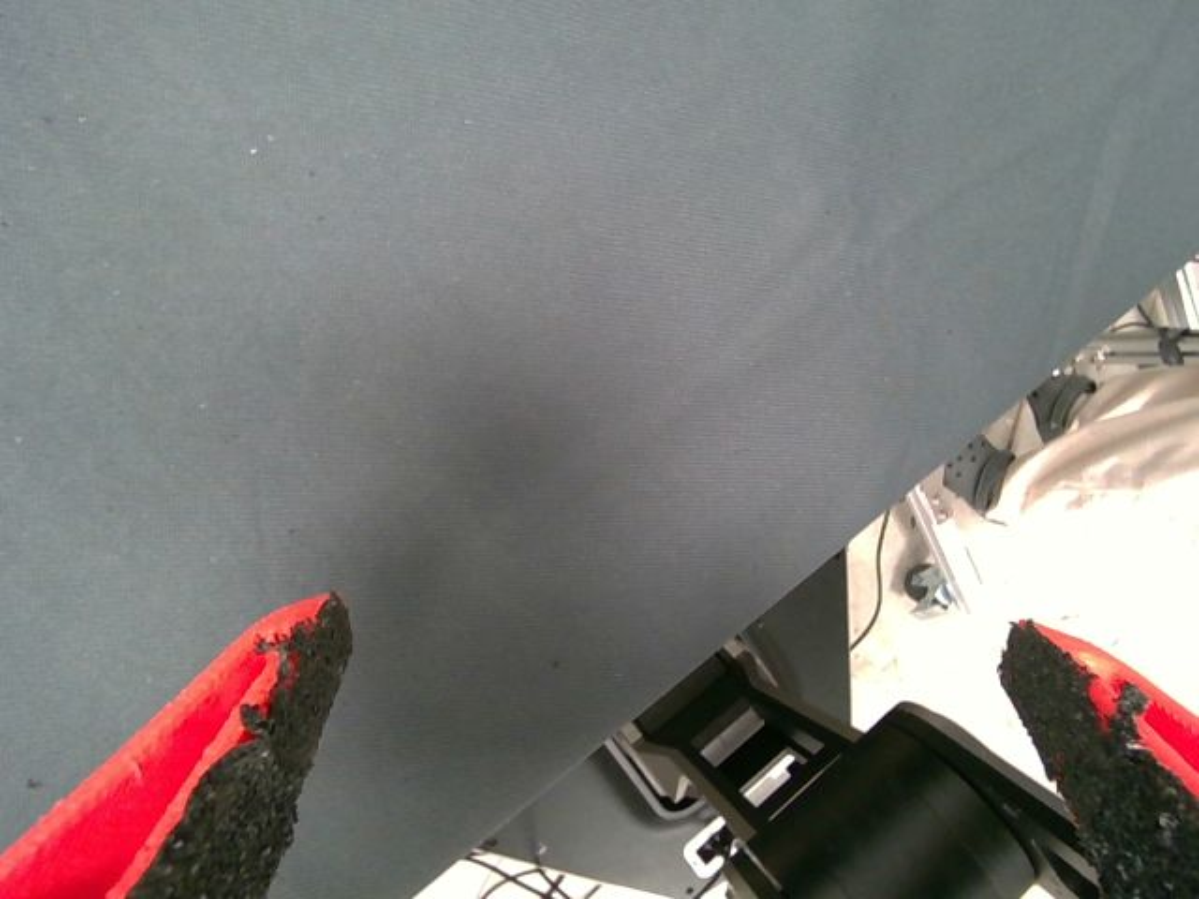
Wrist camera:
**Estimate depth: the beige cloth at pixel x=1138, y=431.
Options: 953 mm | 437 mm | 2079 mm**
953 mm

